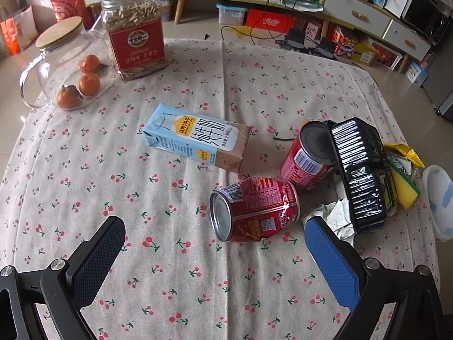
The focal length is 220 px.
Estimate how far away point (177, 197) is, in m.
0.227
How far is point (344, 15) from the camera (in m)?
0.859
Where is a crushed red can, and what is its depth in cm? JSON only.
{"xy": [254, 208], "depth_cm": 19.1}
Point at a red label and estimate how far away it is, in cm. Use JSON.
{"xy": [135, 32], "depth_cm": 25.4}
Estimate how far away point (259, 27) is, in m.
1.052
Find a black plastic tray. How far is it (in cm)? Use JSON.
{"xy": [361, 172], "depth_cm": 16.6}
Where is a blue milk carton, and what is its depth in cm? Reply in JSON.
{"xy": [197, 137], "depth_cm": 22.1}
